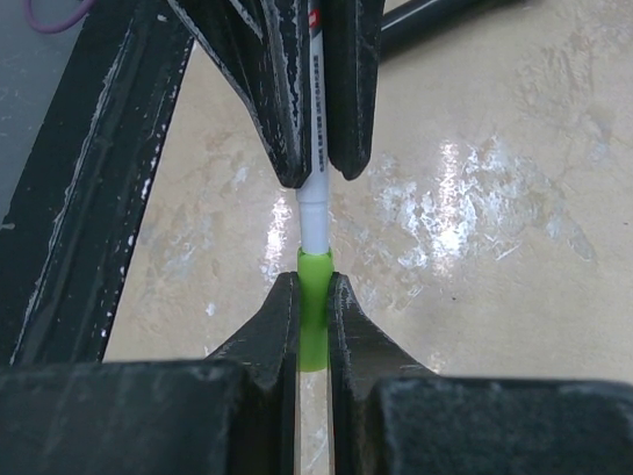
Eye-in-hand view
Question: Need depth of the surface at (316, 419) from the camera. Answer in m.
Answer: Roughly 0.300m.

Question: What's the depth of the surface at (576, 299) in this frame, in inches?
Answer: Roughly 12.1in.

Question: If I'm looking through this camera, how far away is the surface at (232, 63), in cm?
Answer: Around 12.9cm.

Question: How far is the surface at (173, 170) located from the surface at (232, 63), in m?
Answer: Somewhere around 0.261m.

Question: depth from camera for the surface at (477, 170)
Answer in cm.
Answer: It's about 34.6cm away.

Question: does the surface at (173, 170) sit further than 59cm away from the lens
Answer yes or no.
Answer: No.

